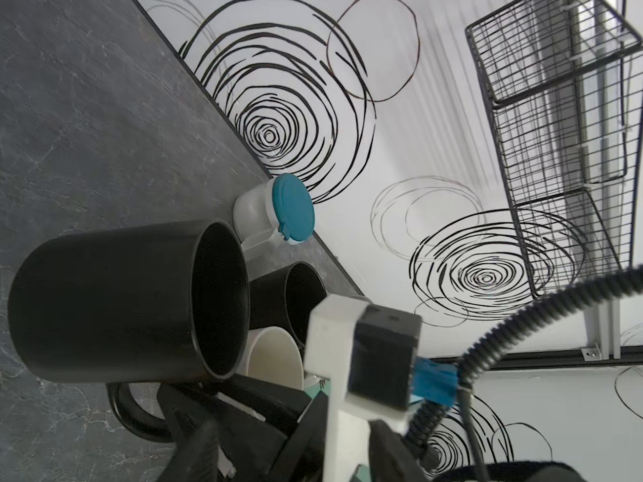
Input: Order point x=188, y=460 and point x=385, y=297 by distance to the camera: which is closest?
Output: point x=188, y=460
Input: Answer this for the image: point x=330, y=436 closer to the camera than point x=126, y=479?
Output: yes
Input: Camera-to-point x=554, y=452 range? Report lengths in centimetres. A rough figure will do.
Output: 75cm
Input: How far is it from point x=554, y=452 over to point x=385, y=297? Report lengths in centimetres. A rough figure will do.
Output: 46cm
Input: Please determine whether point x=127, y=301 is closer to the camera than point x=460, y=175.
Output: yes
